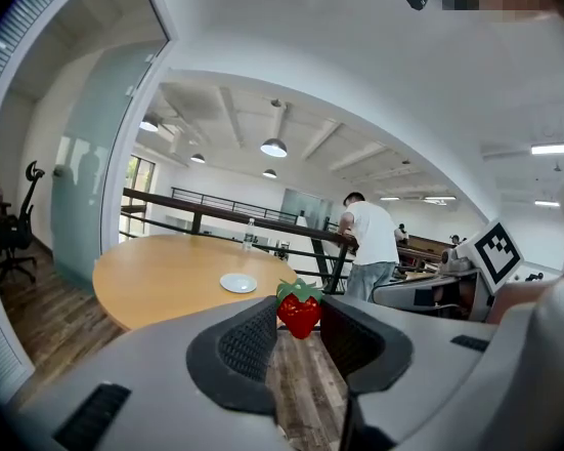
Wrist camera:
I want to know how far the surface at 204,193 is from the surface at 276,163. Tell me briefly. approx 3.52 m
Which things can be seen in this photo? A toy-like strawberry, gripper fingers, a table with a plate and a bottle, a person, railings, an office chair, hanging lamps and a black-and-white square marker.
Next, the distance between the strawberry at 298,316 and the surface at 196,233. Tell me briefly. Somewhere around 1.33 m.
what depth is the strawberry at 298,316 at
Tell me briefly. 0.10 m.
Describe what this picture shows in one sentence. A gripper holds a red strawberry in a bright indoor space, with a wooden-coloured table nearby and a person in a white shirt leaning by a railing.
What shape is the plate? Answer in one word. Round
